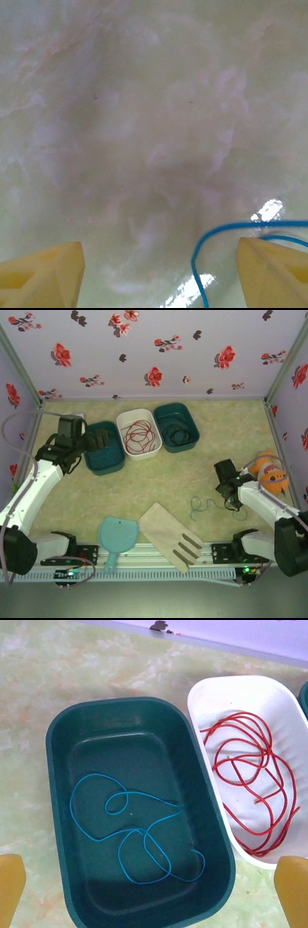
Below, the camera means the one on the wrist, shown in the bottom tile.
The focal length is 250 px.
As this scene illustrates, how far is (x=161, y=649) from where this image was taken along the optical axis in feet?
1.406

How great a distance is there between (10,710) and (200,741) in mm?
257

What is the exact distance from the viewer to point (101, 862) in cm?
28.4

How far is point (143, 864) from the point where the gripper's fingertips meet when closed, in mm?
212

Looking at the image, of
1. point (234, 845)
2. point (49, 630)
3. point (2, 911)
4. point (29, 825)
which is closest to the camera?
point (2, 911)

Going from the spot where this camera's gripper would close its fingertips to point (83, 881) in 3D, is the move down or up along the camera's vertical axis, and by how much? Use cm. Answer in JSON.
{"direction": "down", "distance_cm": 8.6}

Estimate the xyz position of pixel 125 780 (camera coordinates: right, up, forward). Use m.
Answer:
(-0.036, -0.008, 0.326)

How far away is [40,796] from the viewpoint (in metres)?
0.300

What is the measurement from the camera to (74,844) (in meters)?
0.277

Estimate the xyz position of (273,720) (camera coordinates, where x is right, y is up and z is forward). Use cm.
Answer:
(18.1, 8.1, 38.4)

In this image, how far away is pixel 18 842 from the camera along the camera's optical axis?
27.8 centimetres

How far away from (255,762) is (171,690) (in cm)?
17.0

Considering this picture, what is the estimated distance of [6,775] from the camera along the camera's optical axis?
0.989 feet

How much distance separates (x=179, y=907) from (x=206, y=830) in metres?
0.086

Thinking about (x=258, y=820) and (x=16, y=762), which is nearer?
(x=16, y=762)

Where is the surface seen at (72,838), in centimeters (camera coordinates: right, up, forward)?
(-9.0, -7.2, 27.4)

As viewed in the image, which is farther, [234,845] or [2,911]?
[234,845]

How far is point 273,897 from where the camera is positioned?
1.026ft

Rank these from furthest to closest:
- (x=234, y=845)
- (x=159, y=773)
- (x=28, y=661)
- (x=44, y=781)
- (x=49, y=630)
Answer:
(x=49, y=630)
(x=28, y=661)
(x=159, y=773)
(x=44, y=781)
(x=234, y=845)

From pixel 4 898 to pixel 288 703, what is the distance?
0.391 m

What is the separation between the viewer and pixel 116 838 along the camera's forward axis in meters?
0.297

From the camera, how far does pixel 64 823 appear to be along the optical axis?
0.826 ft

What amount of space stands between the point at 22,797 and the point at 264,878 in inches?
12.40

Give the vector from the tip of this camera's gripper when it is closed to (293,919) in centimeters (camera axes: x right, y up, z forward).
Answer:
(4.8, -1.9, -1.0)

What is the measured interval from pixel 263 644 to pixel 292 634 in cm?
4.8

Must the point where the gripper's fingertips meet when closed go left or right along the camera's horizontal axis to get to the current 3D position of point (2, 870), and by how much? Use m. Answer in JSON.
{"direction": "left", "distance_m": 0.048}

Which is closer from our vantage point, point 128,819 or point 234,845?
point 234,845
